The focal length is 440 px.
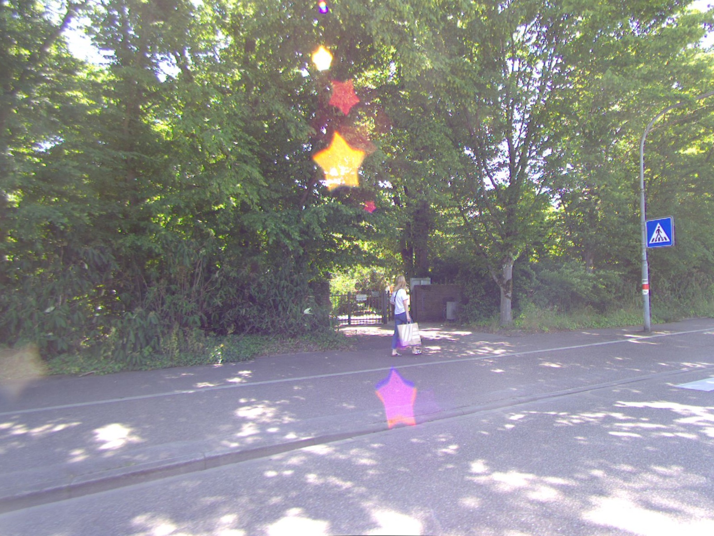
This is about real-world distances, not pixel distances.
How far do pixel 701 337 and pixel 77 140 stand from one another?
605 inches

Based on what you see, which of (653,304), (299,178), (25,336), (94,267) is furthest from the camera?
(653,304)

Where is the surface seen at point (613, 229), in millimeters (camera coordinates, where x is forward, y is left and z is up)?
(15434, -9335, 1352)

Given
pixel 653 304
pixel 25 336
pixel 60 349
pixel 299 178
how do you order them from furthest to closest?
pixel 653 304, pixel 299 178, pixel 60 349, pixel 25 336

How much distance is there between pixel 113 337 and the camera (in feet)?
25.7

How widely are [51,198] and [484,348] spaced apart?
28.5ft

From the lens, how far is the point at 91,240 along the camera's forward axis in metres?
8.59

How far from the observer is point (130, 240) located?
9.04m

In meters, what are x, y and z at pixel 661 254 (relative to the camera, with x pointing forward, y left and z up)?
(16.68, -12.08, 0.52)

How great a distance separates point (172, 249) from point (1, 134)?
3.40m

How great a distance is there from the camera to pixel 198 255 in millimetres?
9850

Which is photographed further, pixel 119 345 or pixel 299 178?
pixel 299 178

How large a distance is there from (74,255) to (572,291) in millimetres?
13915

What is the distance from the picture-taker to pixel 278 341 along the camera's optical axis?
9499 millimetres

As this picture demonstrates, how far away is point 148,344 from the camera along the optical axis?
27.7 ft

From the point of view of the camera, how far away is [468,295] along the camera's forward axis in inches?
576

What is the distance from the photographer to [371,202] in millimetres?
11207

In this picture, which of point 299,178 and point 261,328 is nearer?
point 261,328

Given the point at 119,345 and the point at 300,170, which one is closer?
the point at 119,345

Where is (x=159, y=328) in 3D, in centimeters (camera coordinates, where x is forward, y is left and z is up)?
(933, 405, -119)

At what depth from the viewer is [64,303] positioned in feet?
27.5

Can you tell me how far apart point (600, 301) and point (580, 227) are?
2.61 meters

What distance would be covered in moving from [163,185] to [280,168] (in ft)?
8.83
